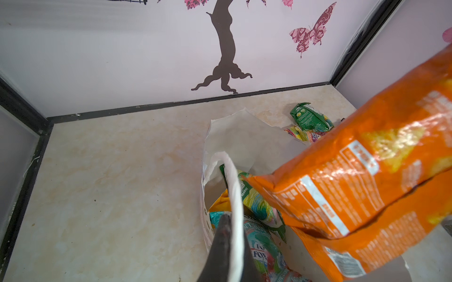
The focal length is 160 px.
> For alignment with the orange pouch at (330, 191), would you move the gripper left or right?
Pretty sure it's right.
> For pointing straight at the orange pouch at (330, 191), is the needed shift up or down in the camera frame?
Needs to go up.
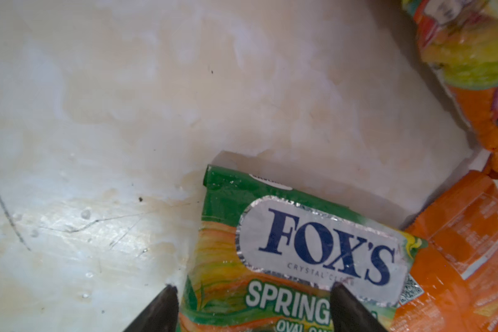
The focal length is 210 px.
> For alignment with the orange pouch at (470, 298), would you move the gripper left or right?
Pretty sure it's right.
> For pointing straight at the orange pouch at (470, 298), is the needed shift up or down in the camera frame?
Needs to go down.
